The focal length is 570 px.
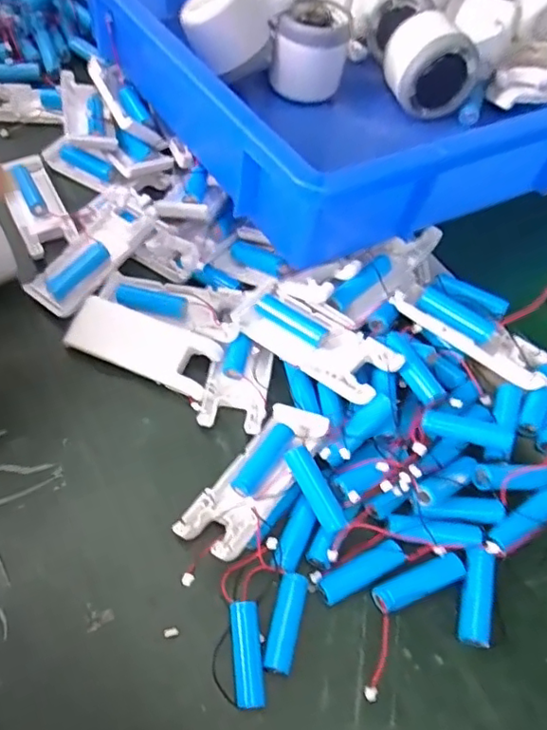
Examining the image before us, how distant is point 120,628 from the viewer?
11.07 inches

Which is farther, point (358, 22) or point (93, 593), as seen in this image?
point (358, 22)

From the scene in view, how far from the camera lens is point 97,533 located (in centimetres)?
31.0

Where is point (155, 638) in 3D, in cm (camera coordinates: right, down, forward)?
(-6.2, 14.5, 28.1)

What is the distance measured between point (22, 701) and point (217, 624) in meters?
0.107

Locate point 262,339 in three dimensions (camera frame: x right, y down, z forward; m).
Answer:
(-0.010, -0.014, 0.384)

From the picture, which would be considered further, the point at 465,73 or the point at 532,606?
the point at 465,73

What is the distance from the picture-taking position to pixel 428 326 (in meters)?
0.390

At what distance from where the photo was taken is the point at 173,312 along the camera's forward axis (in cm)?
38.9

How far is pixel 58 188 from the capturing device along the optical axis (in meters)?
0.483

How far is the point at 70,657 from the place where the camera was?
0.887 feet

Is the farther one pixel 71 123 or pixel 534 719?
pixel 71 123

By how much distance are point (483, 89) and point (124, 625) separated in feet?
1.638

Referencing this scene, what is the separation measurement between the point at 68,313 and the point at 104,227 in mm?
75

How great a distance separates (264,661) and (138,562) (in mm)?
87

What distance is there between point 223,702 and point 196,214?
0.991 ft

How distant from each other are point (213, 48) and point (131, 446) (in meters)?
0.308

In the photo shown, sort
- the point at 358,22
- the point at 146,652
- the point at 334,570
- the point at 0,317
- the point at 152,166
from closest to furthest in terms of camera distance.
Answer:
the point at 146,652 < the point at 334,570 < the point at 0,317 < the point at 152,166 < the point at 358,22

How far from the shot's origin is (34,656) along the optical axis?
0.877ft

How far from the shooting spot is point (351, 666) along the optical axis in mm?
287

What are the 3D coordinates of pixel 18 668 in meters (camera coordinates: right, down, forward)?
(-0.132, 0.157, 0.263)

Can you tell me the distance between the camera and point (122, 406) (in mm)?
363

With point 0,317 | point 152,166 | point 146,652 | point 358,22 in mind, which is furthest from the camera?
point 358,22
